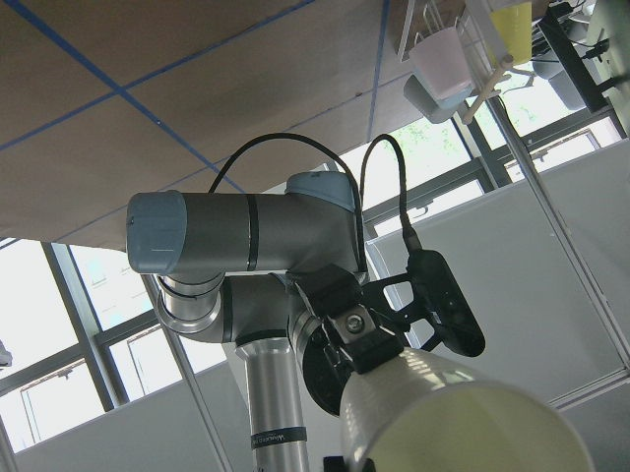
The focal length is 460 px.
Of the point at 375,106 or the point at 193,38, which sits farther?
the point at 375,106

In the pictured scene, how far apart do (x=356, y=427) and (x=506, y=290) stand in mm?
2595

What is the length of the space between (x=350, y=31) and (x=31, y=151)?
1.658ft

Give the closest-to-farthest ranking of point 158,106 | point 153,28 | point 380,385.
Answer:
point 380,385, point 153,28, point 158,106

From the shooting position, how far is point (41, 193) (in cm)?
77.8

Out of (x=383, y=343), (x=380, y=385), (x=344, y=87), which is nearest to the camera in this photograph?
(x=380, y=385)

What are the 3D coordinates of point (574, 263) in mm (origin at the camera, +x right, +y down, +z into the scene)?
(735, 69, 1299)

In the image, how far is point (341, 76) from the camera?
856mm

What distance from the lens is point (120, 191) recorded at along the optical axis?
915mm

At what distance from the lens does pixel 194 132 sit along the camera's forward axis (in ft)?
2.67

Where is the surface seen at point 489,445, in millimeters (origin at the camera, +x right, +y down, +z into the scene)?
(73, 87, 192)

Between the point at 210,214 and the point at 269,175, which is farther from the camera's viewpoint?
the point at 269,175

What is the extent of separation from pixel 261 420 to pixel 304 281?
434 mm

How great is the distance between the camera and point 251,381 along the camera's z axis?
2.129 ft

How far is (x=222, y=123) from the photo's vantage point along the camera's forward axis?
0.83m

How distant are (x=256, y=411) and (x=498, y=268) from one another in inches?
86.99

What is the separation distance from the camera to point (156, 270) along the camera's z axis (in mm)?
415

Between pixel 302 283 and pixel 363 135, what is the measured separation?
108.4cm

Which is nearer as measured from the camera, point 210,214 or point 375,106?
point 210,214

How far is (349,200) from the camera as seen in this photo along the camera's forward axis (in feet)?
1.59

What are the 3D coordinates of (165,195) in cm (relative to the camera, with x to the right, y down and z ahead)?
(-13.4, -3.9, 41.1)

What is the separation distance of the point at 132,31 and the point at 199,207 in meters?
0.25

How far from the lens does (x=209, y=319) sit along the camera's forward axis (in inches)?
23.16
